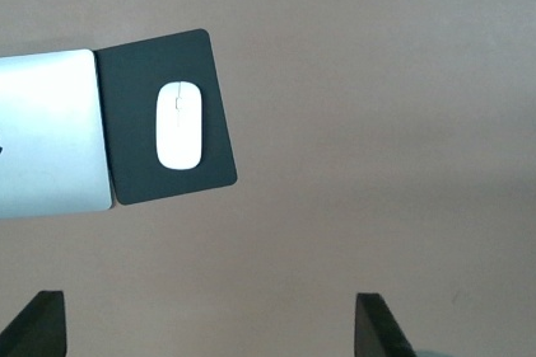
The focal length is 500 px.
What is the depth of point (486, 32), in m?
0.633
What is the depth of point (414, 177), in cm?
65.2
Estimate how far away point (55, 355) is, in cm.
14.3
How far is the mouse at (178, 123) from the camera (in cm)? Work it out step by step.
True size ≈ 11.3 cm
Edge pixels: (178, 81), (178, 169)
Apparent size = 169 - 81 = 88 px
Distance from the camera = focal length · true size / apparent size = 500 · 11.3 / 88 = 64.2 cm
